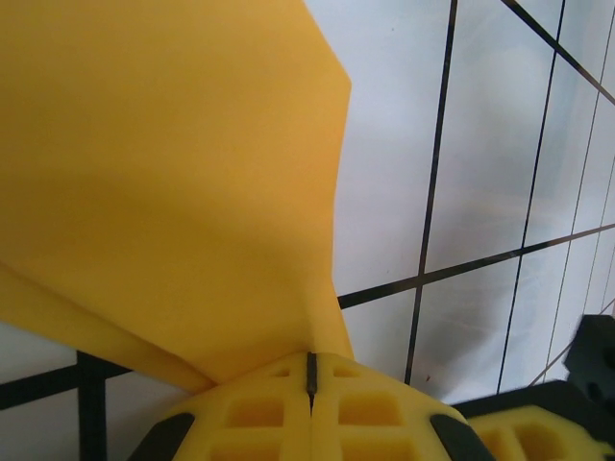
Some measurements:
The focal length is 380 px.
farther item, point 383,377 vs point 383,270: point 383,270
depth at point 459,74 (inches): 4.8
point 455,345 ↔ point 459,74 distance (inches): 4.2
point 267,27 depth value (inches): 2.7
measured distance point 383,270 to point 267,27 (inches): 2.8
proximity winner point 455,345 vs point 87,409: point 87,409
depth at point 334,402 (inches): 2.7
